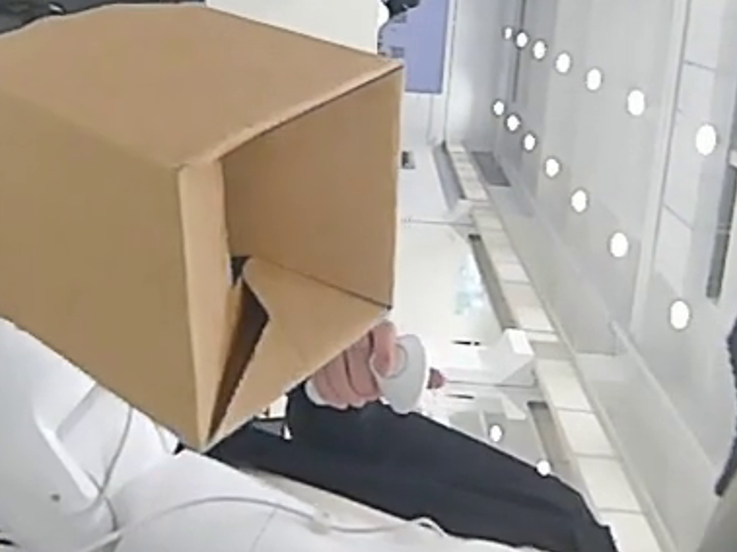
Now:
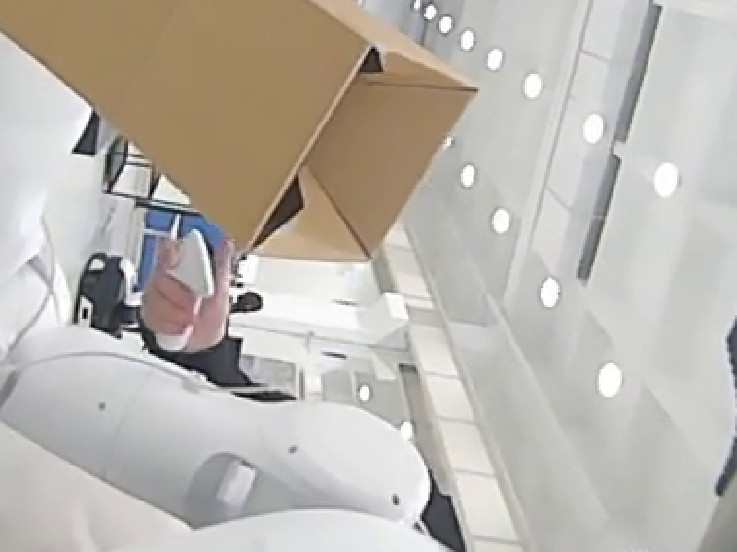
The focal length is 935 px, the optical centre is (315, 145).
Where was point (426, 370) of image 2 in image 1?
[557, 405]
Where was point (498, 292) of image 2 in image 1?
[624, 319]
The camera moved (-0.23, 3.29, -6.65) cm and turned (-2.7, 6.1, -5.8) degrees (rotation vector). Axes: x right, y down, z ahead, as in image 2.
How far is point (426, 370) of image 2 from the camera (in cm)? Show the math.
Match in image 1: (557, 405)
Lens distortion: small
With the camera's turn undone = (557, 405) rotated by (2.7, -6.1, 5.8) degrees = (427, 371)
Parallax in x = 427 − 426 = 1 px, too small to triangulate
Depth by eye ≈ 750.3 cm
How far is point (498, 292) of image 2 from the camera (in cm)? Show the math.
Match in image 1: (624, 319)
Lens distortion: small
With the camera's turn undone = (624, 319) rotated by (2.7, -6.1, 5.8) degrees = (499, 294)
Parallax in y = 294 − 292 = 2 px, too small to triangulate
Depth by eye ≈ 784.7 cm
